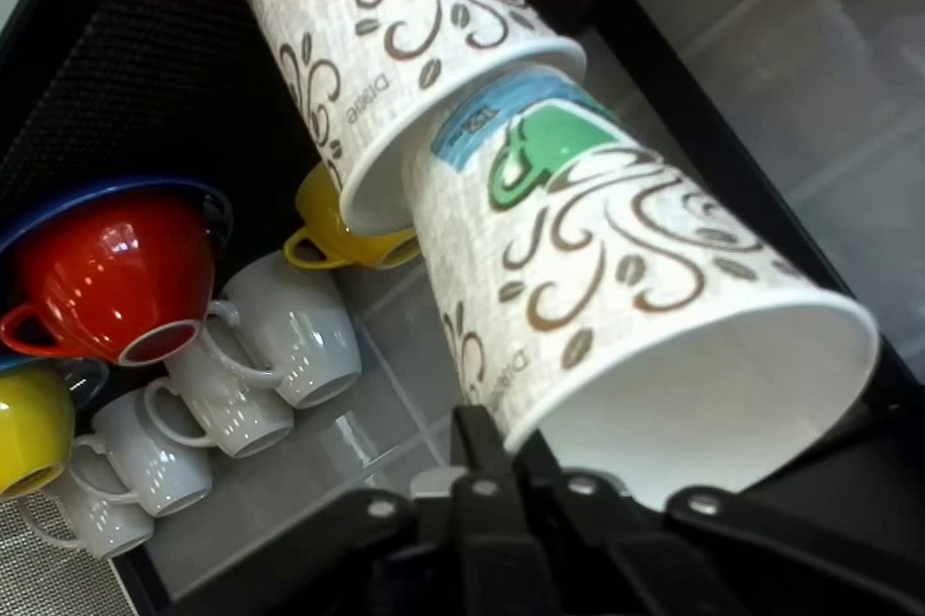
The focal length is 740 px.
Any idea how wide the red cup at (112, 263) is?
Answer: 0.091 meters
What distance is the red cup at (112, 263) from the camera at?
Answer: 0.336 meters
